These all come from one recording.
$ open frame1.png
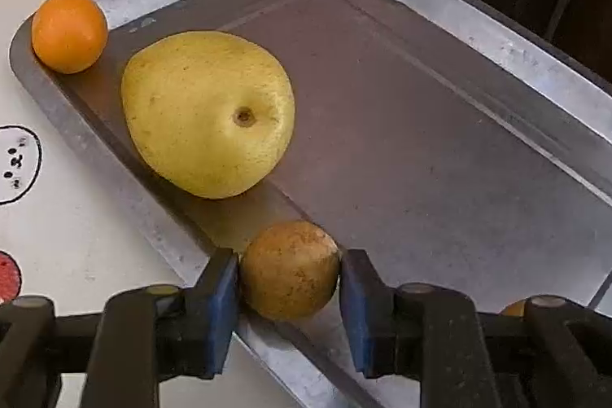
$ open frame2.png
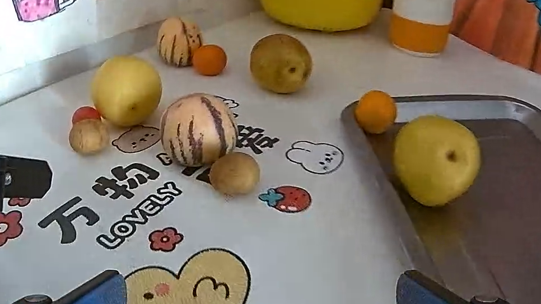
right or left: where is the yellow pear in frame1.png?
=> left
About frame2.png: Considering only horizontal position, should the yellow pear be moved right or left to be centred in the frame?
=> left
